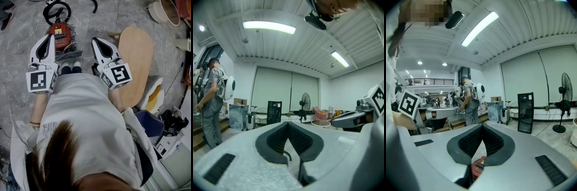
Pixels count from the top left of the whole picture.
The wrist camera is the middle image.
The estimated distance from the black box near column 274, row 111 to the standing fan near column 305, row 101 is 1.25m.
A string stretched from point column 279, row 88 to point column 327, row 117 would measure 2.64m.
When the black box near column 274, row 111 and the standing fan near column 305, row 101 are compared by distance to the camera, the closer is the black box.
The z-distance from the camera to point column 317, row 53 is 1.79m.
